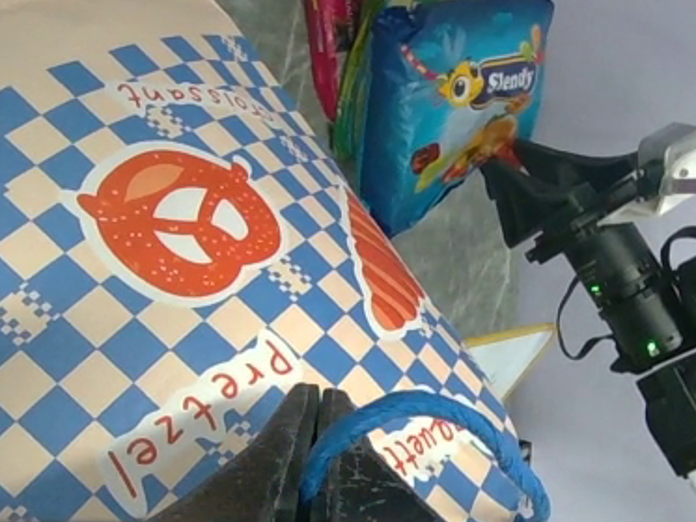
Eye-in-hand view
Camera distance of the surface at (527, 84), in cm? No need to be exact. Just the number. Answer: 59
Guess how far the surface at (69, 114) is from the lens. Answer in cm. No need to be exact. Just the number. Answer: 21
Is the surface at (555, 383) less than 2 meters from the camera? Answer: Yes
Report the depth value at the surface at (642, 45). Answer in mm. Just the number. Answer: 818
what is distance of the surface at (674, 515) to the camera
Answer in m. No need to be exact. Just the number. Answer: 0.83
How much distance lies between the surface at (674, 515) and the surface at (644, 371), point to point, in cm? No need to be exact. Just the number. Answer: 40
